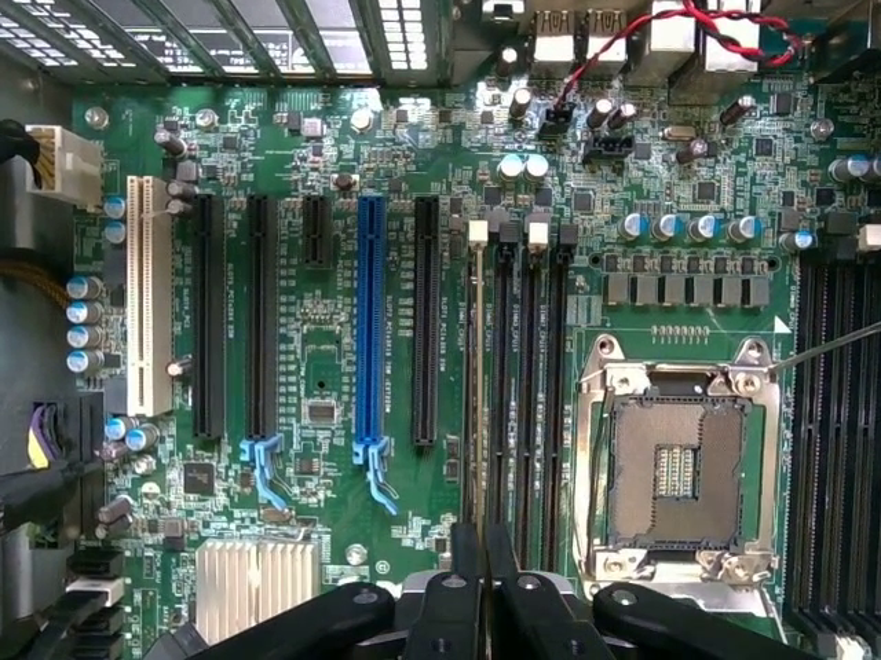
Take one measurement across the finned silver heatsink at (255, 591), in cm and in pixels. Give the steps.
Actual size ≈ 4.7 cm
Edge pixels: (196, 591), (320, 591)
Apparent size = 320 - 196 = 124 px
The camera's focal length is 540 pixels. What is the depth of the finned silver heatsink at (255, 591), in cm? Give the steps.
Distance = focal length × actual size / apparent size = 540 × 4.7 / 124 = 20.5 cm
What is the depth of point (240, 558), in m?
0.20
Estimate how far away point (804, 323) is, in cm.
20.1
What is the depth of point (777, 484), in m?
0.21
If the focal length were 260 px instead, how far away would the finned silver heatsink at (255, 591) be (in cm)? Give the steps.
Distance = focal length × actual size / apparent size = 260 × 4.7 / 124 = 9.9 cm
